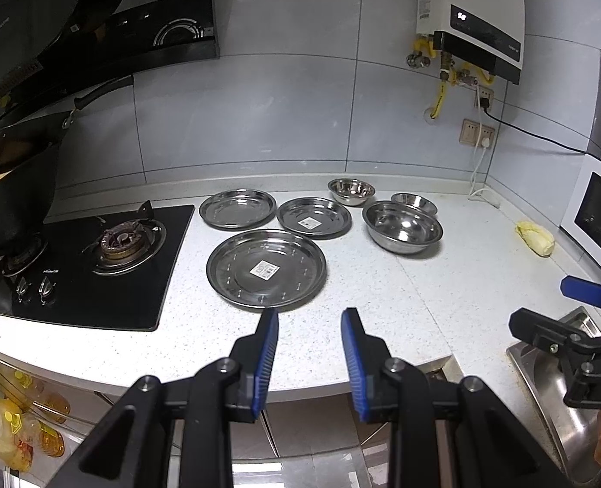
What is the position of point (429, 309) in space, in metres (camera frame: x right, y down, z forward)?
(0.206, 0.106, 0.383)

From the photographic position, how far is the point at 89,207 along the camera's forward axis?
61.7cm

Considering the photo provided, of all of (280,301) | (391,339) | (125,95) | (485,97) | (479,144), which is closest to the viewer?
(391,339)

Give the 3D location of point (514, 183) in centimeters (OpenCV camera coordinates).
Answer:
(70.9, -20.5, 65.6)

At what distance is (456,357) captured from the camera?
0.999 feet

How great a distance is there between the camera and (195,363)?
0.297m

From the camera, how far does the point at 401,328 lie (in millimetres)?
354

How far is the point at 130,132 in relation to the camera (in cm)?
54.9

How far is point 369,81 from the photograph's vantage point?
572 mm

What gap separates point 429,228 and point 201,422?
56.3 centimetres

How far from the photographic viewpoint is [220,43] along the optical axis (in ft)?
1.535

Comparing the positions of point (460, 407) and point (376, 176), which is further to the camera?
point (376, 176)

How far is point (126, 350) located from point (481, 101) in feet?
3.462

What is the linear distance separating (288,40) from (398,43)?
28.3cm

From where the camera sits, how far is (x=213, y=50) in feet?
1.429

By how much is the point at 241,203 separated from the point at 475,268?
569 millimetres

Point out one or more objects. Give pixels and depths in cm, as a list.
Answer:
- stickered small plate (313,217): 60.8 cm
- large plate (266,268): 45.7 cm

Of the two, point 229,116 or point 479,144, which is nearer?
point 229,116
